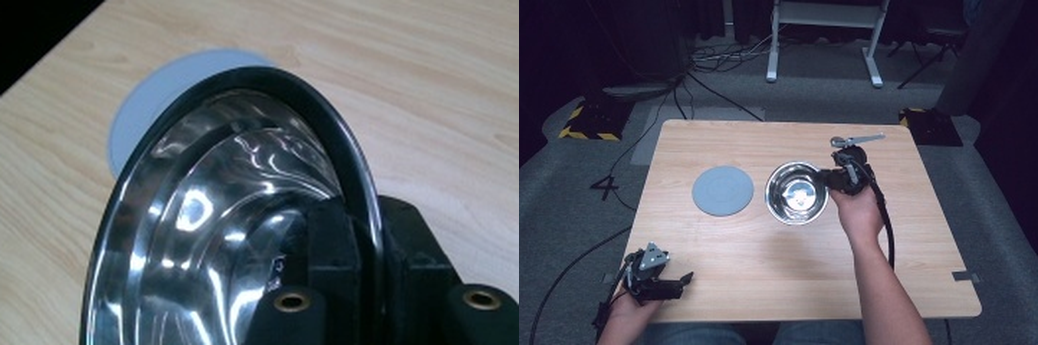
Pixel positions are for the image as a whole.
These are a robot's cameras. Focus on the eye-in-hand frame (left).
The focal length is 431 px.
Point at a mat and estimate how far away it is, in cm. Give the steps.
Location: (166, 83)
Endpoints: (106, 144), (240, 49)
Size in the image = √((240 - 106)² + (144 - 49)²) = 164 px
True size ≈ 14.5 cm
Depth = focal length × true size / size in the image = 431 × 14.5 / 164 = 38.1 cm
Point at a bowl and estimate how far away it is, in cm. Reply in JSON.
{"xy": [212, 251], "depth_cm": 17.1}
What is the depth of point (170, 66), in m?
0.397
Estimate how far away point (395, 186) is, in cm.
30.6
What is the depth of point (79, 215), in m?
0.335
